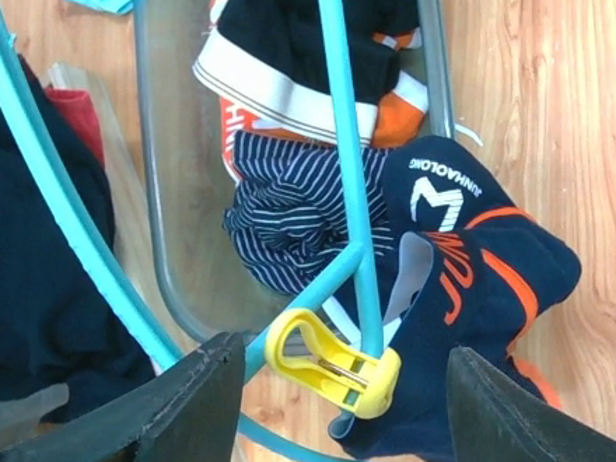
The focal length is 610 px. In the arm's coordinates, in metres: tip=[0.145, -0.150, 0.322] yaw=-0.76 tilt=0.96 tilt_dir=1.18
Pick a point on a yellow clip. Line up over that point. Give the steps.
Yellow clip: pixel (331, 361)
Where the gripper would land: (375, 344)
Gap right in the image ≈ -0.009 m
Gap up in the image ≈ -0.004 m
Image right, in the arm's axes = (cos(yaw), sin(yaw)) = (cos(-0.76), sin(-0.76)) = (0.725, -0.689)
Image up, in the arm's axes = (-sin(yaw), cos(yaw)) = (0.689, 0.725)
Move = gap right × image right + gap up × image up = -0.009 × (0.725, -0.689) + (-0.004) × (0.689, 0.725) = (-0.009, 0.003) m
Goal = tip + move = (0.145, -0.150) + (-0.009, 0.003) = (0.136, -0.147) m
Length of the move = √((-0.009)² + 0.003²) = 0.009 m
Already lined up (within 0.02 m)? 0.009 < 0.02, so yes
